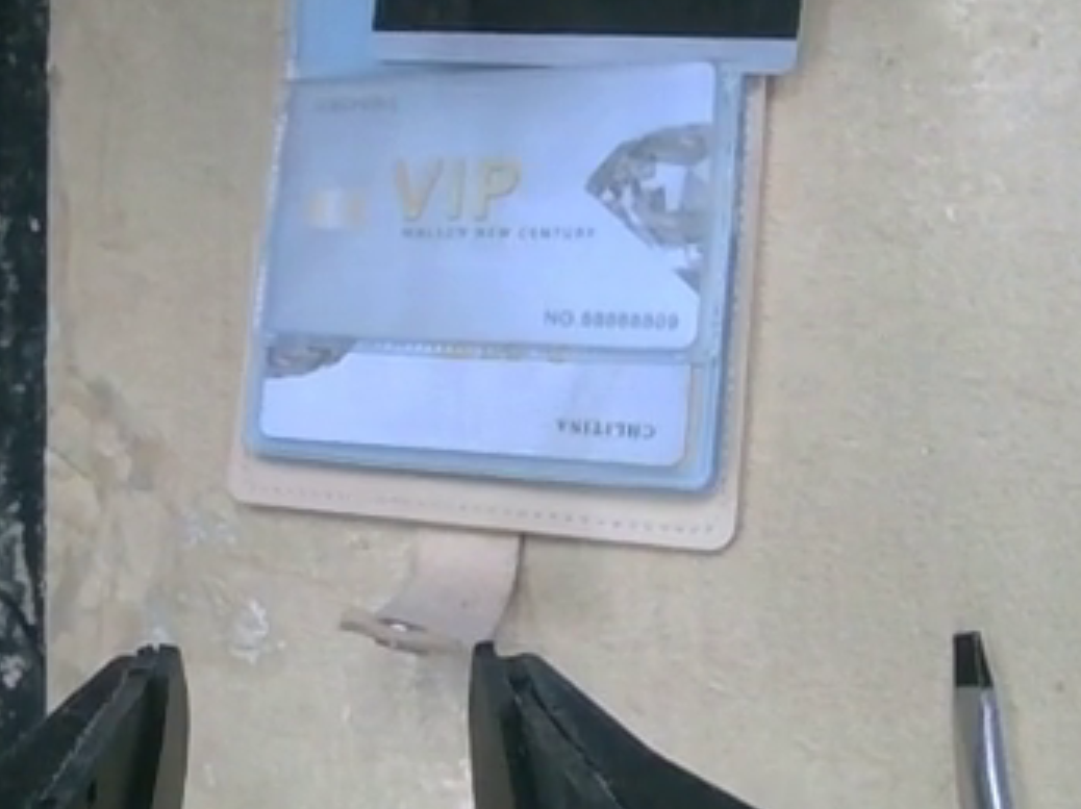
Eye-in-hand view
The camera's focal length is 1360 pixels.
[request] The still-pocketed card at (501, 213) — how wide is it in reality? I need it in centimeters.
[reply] I'd estimate 5.4 cm.
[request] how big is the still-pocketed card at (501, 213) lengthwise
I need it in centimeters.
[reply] It's about 9.2 cm long.
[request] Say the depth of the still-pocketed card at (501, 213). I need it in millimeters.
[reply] About 261 mm from the camera.
